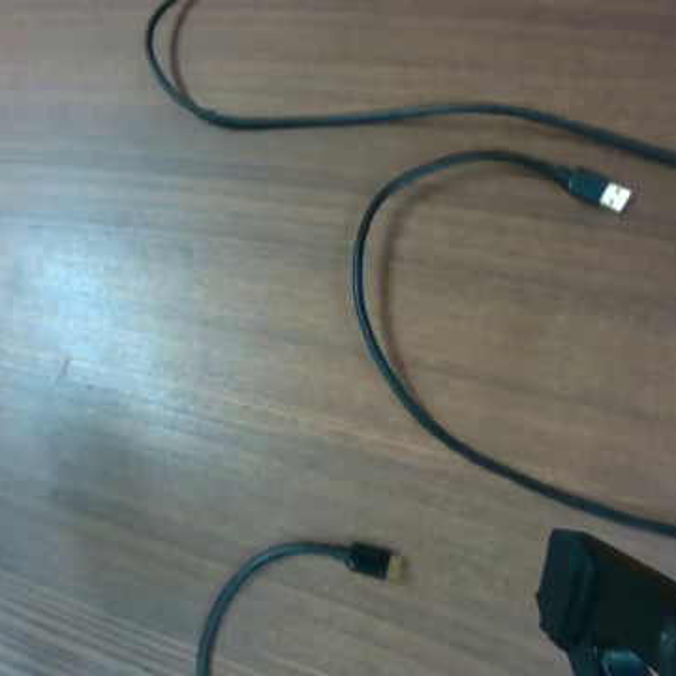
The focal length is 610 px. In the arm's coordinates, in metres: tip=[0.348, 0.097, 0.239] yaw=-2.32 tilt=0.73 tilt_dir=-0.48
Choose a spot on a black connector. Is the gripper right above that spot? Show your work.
Black connector: at (374, 562)
Going straight down, the gripper lands at: (371, 521)
Offset right in the image ≈ 0.001 m
Offset up in the image ≈ -0.021 m
Image right, in the arm's axes = (cos(yaw), sin(yaw)) = (cos(-2.32), sin(-2.32)) = (-0.681, -0.732)
Image up, in the arm's axes = (-sin(yaw), cos(yaw)) = (0.732, -0.681)
Move = offset right * image right + offset up * image up = 0.001 * (-0.681, -0.732) + (-0.021) * (0.732, -0.681) = (-0.016, 0.014) m
New position = tip + move = (0.348, 0.097) + (-0.016, 0.014) = (0.332, 0.111) m
Distance to move = sqrt((-0.016)^2 + 0.014^2) = 0.021 m
Lined up (within 0.02 m)? 0.021 >= 0.02, so no
